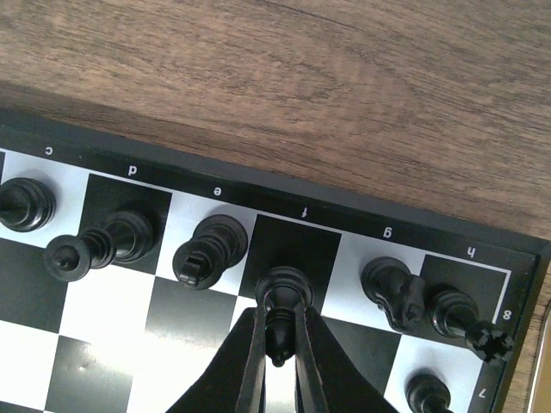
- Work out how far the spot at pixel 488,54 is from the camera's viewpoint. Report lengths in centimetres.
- 13.2 cm.
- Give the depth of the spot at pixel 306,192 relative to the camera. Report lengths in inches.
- 4.8 in.
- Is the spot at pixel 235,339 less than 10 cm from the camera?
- Yes.
